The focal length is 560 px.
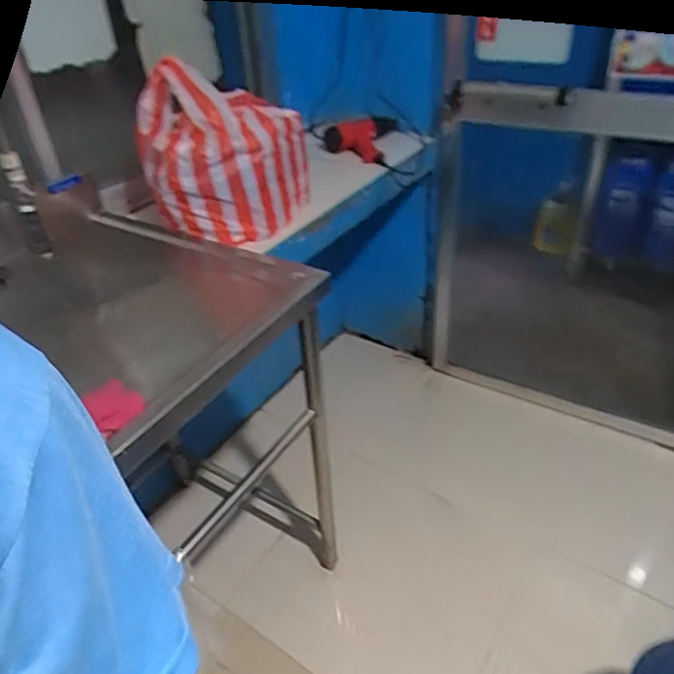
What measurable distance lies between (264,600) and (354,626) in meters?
0.259

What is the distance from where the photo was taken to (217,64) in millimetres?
1541

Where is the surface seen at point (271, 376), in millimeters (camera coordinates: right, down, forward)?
(-188, 113, 1606)

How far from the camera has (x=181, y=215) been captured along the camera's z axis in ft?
3.580

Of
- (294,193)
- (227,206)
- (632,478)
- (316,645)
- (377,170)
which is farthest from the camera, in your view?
(632,478)

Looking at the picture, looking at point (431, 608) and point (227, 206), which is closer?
point (227, 206)

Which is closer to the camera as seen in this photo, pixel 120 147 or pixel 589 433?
pixel 120 147

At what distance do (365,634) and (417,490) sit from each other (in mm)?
414

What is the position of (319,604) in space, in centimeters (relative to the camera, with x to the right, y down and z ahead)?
(-4.7, 74.1, 156.1)

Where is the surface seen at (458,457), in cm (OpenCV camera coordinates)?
(43.5, 43.1, 201.2)

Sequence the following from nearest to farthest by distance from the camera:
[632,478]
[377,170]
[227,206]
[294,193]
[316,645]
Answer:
[227,206], [294,193], [377,170], [316,645], [632,478]

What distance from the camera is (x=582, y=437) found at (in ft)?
5.668

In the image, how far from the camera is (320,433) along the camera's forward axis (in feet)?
4.270

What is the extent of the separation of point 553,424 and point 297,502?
0.871 metres

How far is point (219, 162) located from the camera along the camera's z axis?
1.036 meters

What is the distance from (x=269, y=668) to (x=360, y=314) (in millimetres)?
1156

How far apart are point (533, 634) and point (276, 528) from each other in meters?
0.717

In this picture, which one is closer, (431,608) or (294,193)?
(294,193)

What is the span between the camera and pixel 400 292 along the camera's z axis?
189.0cm

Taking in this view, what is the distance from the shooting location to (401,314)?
1957mm

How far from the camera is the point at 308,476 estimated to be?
137.7 cm

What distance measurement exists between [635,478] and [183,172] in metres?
1.506

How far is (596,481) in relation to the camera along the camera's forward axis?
1.731 meters
